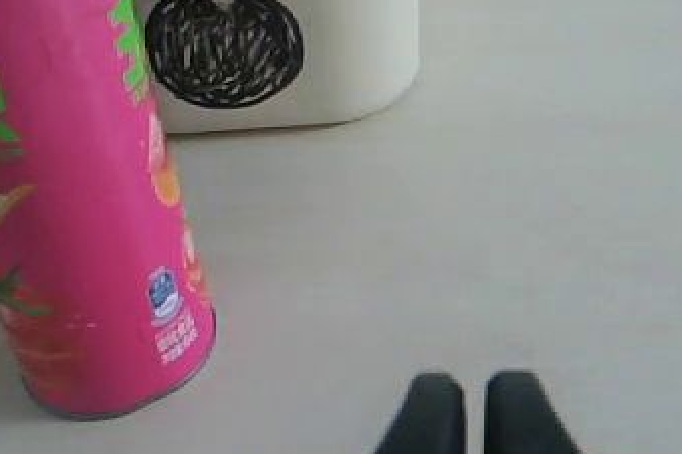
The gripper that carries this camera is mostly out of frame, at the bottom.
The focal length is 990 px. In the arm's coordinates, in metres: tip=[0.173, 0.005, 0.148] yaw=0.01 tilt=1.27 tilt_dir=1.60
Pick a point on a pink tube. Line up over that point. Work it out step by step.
Pink tube: pixel (49, 120)
Going straight down, the gripper lands: below the image
Offset right in the image ~ -0.117 m
Offset up in the image ~ 0.142 m
Image right, in the arm's axes = (cos(yaw), sin(yaw)) = (cos(0.01), sin(0.01)) = (1.000, 0.010)
Image up, in the arm's axes = (-sin(yaw), cos(yaw)) = (-0.010, 1.000)
Move = offset right * image right + offset up * image up = -0.117 * (1.000, 0.010) + 0.142 * (-0.010, 1.000) = (-0.118, 0.141) m
Goal = tip + move = (0.173, 0.005) + (-0.118, 0.141) = (0.055, 0.146) m
Length of the move = sqrt((-0.118)**2 + 0.141**2) = 0.184 m
Lined up already (within 0.02 m)? 0.184 >= 0.02, so no
